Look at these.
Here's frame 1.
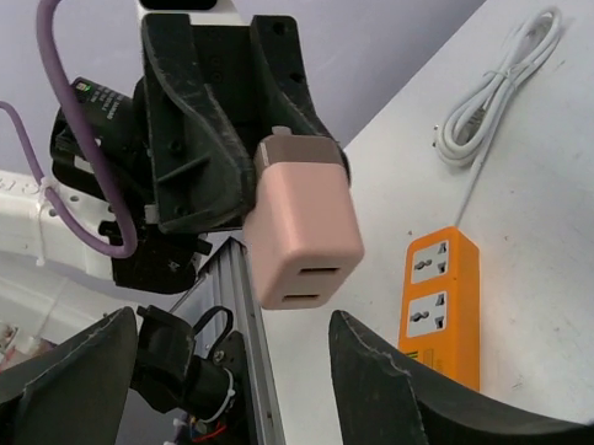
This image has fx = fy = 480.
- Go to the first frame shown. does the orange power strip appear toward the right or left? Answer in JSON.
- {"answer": "right"}
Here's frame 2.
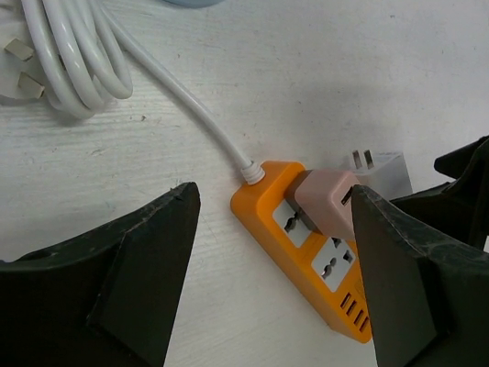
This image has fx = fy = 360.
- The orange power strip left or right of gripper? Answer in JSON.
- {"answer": "right"}
